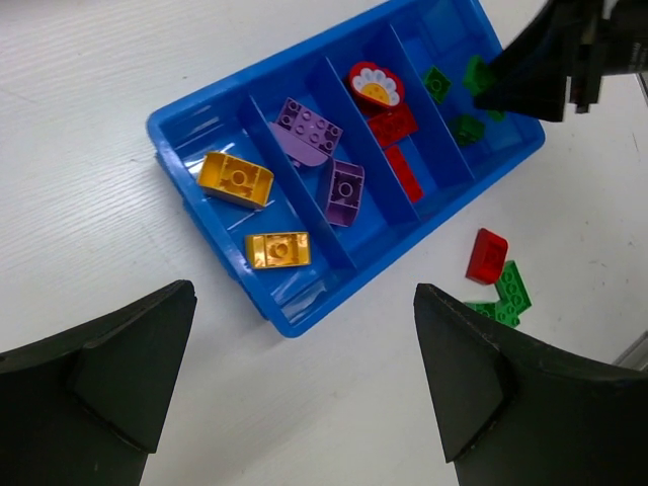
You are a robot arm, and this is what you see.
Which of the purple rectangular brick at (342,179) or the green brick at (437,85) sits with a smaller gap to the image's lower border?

the purple rectangular brick

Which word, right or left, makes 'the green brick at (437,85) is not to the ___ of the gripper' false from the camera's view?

right

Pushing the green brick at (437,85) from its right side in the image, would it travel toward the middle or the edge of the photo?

the middle

